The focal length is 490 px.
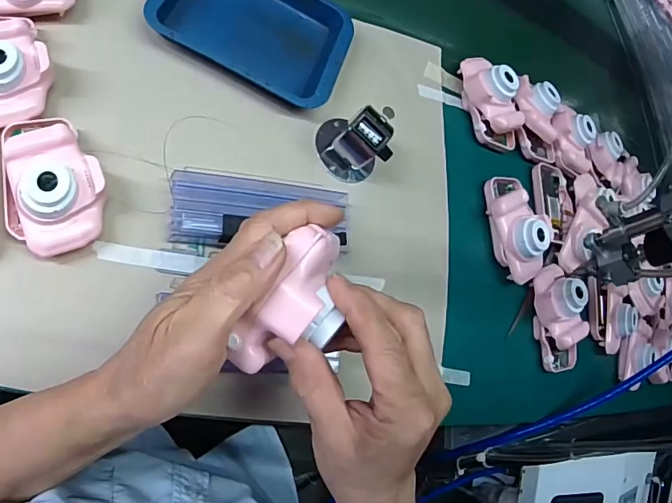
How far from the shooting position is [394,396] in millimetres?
219

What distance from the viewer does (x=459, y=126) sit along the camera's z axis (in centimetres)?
47.3

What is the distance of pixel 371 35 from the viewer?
1.448 ft

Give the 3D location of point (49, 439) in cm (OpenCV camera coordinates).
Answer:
(-13.3, 9.5, 19.8)

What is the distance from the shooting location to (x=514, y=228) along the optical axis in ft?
1.44

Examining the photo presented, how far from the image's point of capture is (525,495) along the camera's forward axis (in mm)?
578

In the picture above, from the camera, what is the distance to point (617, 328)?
0.51 metres

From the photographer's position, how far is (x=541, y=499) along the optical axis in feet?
1.83

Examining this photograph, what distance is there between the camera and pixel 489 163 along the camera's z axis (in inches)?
18.76

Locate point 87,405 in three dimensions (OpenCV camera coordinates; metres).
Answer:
(-0.110, 0.072, 0.197)

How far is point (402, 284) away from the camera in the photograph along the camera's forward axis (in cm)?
39.8

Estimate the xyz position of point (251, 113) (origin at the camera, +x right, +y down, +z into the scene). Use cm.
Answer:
(-6.2, -10.7, 36.7)
